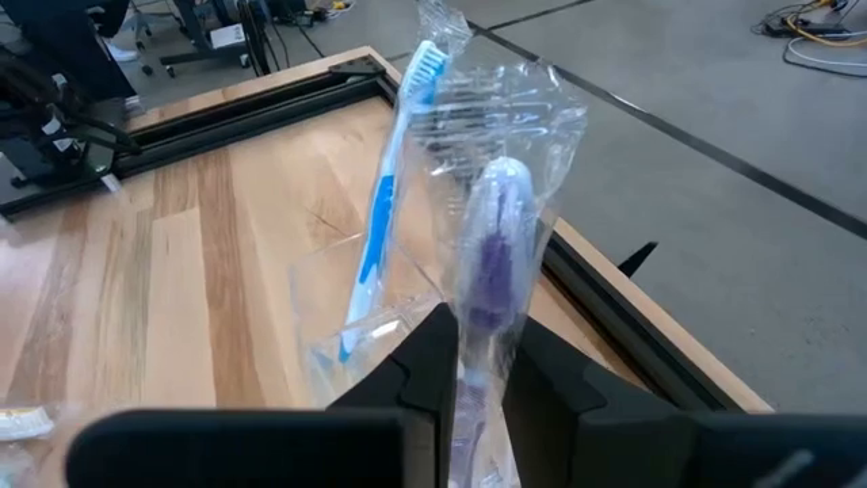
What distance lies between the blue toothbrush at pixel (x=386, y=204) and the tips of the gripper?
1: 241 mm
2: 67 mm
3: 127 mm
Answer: 3: 127 mm
